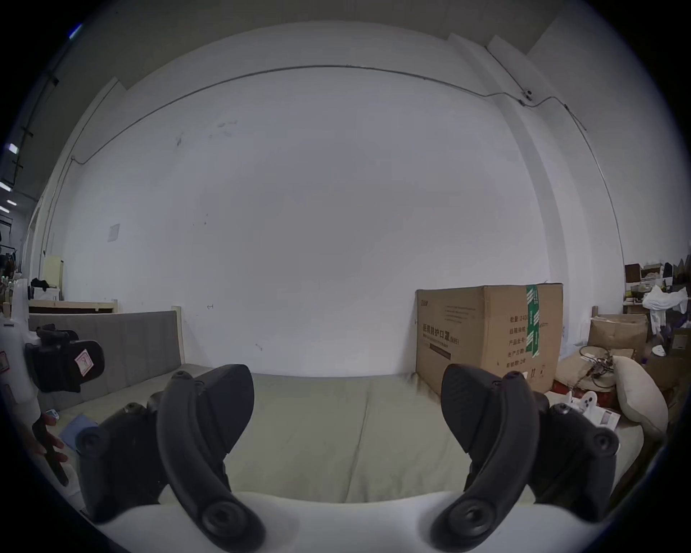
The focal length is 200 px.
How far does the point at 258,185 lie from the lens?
1169mm

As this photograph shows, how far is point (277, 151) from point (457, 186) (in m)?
1.301

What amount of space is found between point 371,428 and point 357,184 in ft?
4.169

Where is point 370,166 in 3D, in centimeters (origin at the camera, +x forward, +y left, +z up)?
(121.8, -16.5, 72.4)

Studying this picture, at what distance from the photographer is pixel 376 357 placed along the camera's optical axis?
1.117m

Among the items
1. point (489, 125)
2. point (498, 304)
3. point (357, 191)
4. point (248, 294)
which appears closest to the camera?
point (498, 304)

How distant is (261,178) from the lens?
3.853 ft

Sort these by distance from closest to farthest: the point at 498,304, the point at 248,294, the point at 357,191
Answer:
the point at 498,304 < the point at 248,294 < the point at 357,191

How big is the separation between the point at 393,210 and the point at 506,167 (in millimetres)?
1291

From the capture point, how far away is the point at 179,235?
110.8cm

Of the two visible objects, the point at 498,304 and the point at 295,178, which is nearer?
the point at 498,304

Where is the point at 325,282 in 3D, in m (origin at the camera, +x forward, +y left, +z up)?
(1.143, 0.110, -0.034)

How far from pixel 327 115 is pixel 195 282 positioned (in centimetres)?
152.9

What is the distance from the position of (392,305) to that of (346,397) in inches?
22.42

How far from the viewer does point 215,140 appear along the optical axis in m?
1.185

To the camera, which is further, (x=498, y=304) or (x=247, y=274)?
(x=247, y=274)

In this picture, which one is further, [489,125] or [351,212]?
[489,125]

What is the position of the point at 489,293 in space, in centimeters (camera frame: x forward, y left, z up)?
(55.2, -46.6, -5.4)

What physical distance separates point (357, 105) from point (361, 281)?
4.630 feet

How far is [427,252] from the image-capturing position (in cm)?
118.7

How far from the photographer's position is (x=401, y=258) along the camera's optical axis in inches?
46.37

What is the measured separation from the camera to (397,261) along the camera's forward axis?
1.176 metres

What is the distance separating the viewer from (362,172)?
121.2 cm
